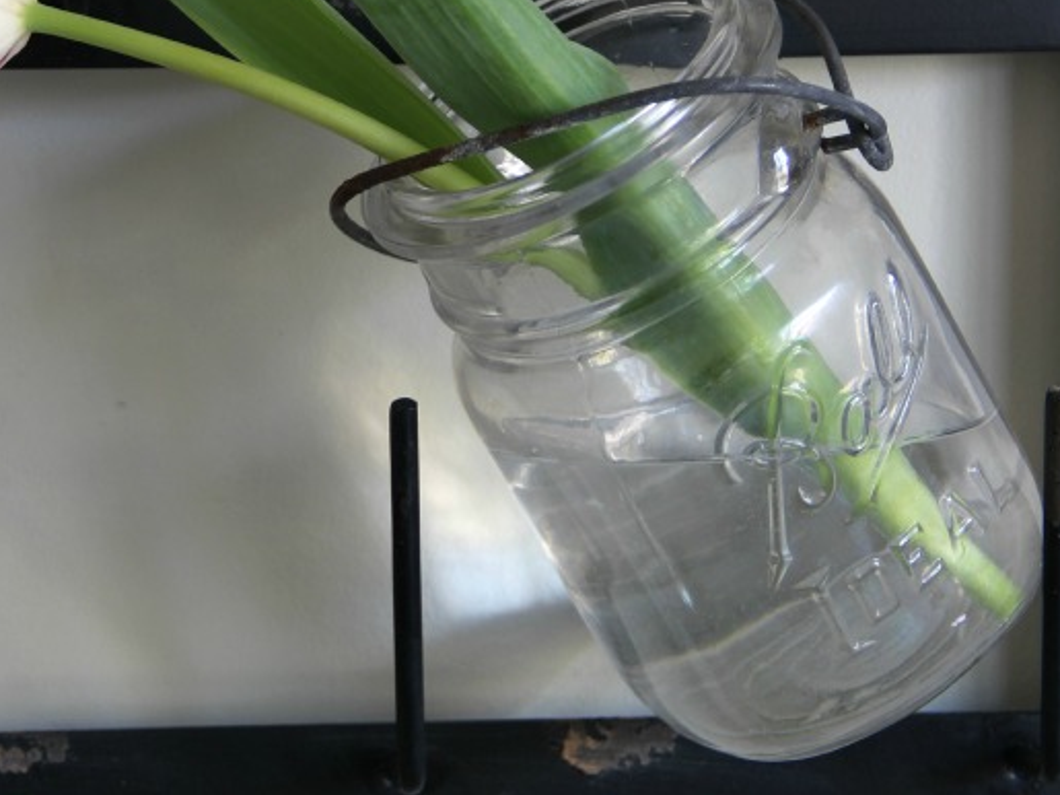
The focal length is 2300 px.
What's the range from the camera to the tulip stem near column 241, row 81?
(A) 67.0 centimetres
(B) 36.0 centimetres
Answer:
(B) 36.0 centimetres
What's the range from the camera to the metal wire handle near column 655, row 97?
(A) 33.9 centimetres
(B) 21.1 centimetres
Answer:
(A) 33.9 centimetres
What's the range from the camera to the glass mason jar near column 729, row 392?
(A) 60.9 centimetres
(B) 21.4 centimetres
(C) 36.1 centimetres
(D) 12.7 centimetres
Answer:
(C) 36.1 centimetres
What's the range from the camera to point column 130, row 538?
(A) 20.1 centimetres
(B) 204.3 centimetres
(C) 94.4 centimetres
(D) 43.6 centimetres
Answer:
(D) 43.6 centimetres
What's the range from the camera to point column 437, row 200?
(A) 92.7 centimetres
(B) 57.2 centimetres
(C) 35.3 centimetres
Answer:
(C) 35.3 centimetres
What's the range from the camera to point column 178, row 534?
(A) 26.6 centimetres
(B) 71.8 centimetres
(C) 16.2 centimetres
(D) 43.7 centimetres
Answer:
(D) 43.7 centimetres
